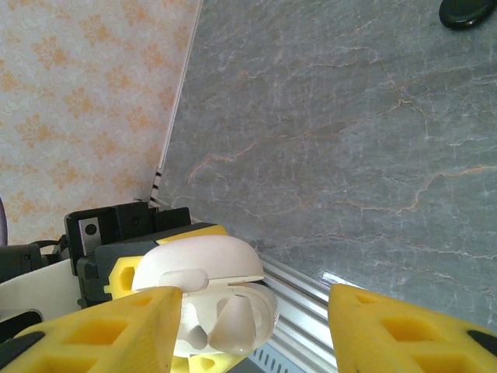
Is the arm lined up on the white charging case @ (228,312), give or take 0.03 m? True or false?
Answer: true
